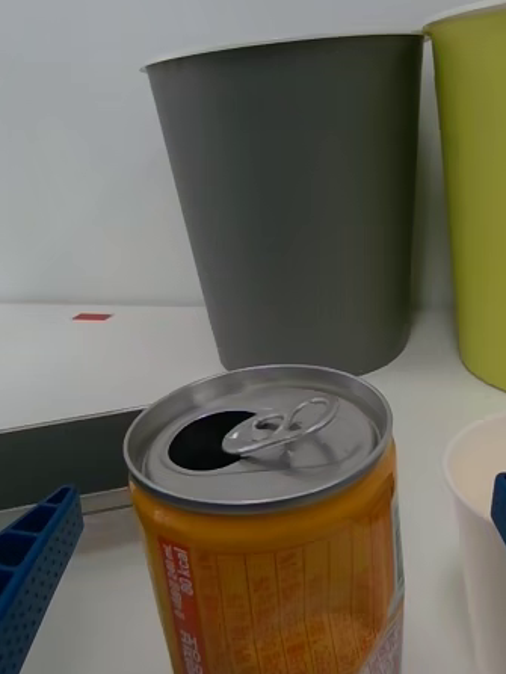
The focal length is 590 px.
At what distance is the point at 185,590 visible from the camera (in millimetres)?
104

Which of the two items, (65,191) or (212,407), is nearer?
(212,407)

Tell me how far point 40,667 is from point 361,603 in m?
0.18

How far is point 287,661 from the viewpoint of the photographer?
0.348ft

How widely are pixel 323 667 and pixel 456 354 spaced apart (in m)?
0.38

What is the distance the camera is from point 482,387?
15.52 inches

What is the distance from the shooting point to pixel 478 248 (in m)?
0.36

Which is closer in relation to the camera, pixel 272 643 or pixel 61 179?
pixel 272 643

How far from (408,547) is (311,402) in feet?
0.56

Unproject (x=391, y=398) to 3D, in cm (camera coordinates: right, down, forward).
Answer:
(9.4, 4.1, 39.7)

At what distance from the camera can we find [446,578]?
0.805ft

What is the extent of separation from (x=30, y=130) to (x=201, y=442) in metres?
0.62

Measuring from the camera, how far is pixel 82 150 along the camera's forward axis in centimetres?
62.8

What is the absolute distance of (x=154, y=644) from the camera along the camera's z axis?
23.6 centimetres

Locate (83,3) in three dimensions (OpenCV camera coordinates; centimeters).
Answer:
(-16.0, -31.6, 56.0)

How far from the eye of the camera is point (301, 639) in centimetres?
10.6

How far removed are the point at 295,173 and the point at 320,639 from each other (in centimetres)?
30.3

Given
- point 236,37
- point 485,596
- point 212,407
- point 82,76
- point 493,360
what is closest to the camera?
point 212,407

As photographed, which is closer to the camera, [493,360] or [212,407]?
[212,407]

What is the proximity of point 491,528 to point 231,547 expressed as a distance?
0.09 m

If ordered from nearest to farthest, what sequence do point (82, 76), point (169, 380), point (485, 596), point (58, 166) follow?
point (485, 596), point (169, 380), point (82, 76), point (58, 166)

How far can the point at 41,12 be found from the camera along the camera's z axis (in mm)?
580

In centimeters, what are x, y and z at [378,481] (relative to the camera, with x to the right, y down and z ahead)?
(2.2, 2.5, 10.3)
